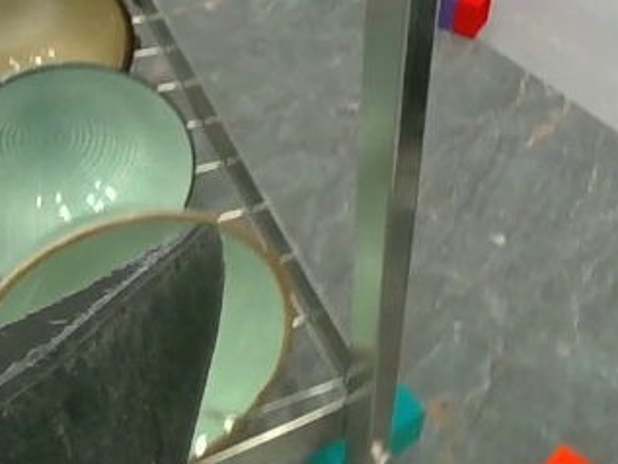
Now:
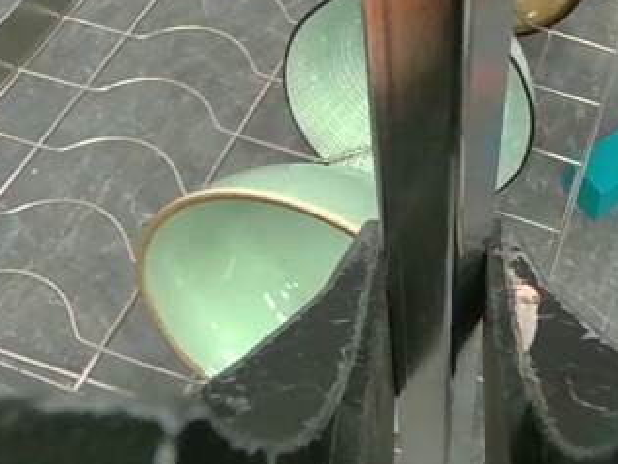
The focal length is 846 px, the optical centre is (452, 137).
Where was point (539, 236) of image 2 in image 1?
out of view
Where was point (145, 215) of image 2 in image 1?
out of view
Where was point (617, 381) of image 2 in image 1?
on the gripper
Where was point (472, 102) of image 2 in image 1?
moved
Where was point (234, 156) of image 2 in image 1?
out of view
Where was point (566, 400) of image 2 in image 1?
on the gripper
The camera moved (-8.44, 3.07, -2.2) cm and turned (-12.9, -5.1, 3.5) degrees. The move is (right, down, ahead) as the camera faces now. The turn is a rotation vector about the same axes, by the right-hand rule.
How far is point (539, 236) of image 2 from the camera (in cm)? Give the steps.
Same point in image 1: out of view, so can't triangulate
Estimated depth ≈ 42.2 cm
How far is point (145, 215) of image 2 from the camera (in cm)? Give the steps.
Same point in image 1: out of view, so can't triangulate
Estimated depth ≈ 42.2 cm
